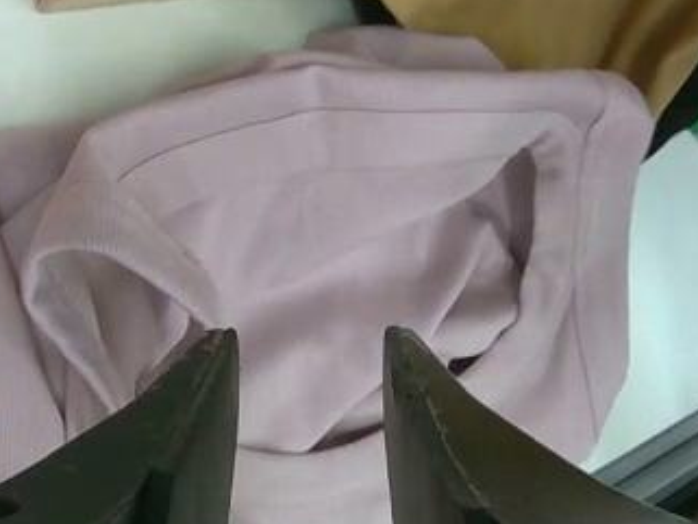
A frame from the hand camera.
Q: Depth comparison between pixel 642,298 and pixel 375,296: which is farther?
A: pixel 642,298
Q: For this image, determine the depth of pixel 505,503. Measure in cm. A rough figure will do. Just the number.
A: 8
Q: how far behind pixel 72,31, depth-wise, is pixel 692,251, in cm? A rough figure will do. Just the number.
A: 23
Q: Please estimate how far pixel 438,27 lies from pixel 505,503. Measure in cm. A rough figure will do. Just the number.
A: 31
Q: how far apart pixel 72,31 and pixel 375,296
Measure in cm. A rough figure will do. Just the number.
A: 17
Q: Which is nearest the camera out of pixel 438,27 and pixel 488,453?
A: pixel 488,453
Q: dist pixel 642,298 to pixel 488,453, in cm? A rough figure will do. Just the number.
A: 46
